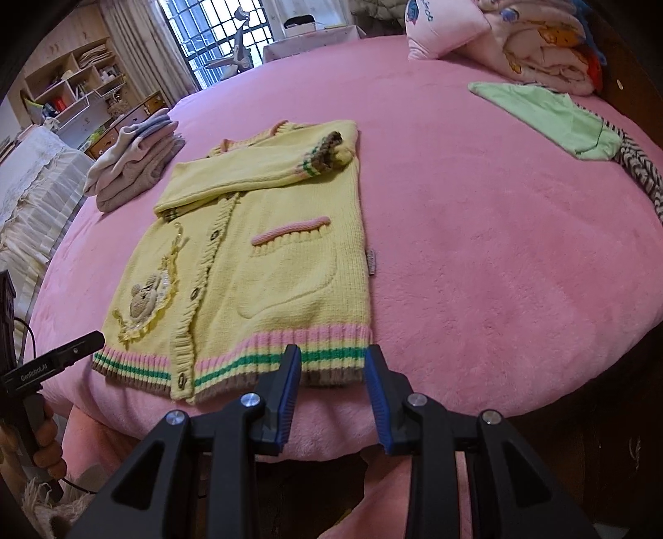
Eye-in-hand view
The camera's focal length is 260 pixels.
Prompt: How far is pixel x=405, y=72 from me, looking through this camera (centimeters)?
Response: 48.6

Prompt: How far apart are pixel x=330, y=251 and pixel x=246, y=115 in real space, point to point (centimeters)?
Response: 52.9

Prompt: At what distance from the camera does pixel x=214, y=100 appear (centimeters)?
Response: 73.2

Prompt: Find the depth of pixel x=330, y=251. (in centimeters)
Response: 17.9

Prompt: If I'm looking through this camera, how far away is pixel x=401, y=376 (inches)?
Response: 3.8

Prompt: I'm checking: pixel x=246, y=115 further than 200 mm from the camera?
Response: Yes.

